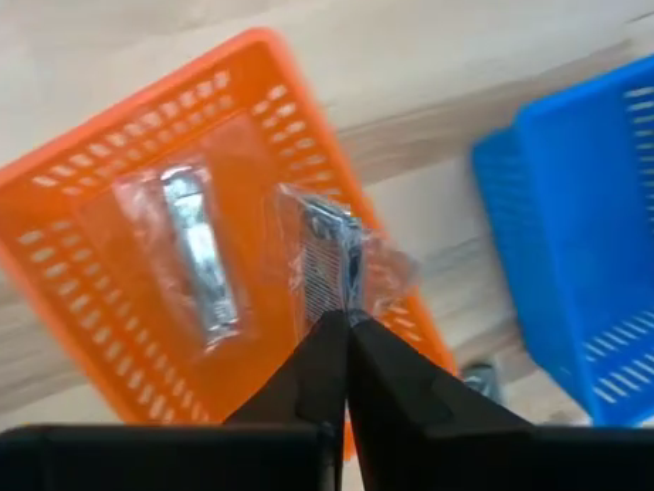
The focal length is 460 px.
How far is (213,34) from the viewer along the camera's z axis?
0.199m

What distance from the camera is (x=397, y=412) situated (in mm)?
65

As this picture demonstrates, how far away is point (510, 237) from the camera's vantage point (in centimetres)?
22.7

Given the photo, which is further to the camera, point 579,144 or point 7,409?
point 579,144

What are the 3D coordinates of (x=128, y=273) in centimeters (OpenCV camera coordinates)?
(-8.8, 1.2, 20.0)

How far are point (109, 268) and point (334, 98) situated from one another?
0.127 m

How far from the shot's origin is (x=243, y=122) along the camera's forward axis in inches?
8.04

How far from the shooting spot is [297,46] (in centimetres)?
20.8

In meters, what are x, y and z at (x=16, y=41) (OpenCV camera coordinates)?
(-0.126, -0.083, 0.180)

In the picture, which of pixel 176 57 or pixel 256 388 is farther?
pixel 256 388

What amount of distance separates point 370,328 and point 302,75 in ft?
0.497

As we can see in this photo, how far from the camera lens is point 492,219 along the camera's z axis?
0.238m

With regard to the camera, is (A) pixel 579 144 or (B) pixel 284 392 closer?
(B) pixel 284 392

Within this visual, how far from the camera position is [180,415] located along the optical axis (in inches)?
7.56

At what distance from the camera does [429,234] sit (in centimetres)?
23.7

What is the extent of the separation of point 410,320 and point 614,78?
0.417 ft

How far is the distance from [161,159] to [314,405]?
16.5 centimetres

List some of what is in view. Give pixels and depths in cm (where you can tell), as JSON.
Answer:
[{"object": "clear-wrapped sachet", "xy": [329, 256]}, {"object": "orange bin", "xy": [48, 216], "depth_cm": 17.6}]
